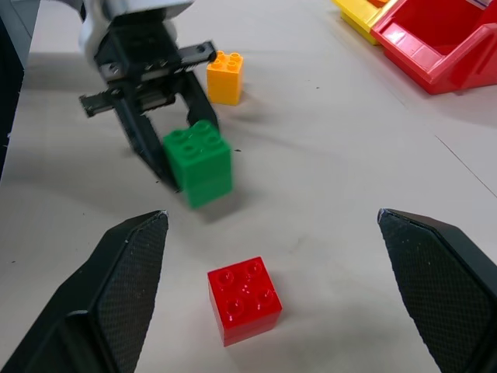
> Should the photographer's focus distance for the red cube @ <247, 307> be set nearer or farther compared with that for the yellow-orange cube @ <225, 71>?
Nearer.
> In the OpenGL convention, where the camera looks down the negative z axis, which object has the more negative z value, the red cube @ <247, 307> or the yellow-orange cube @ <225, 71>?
The yellow-orange cube.
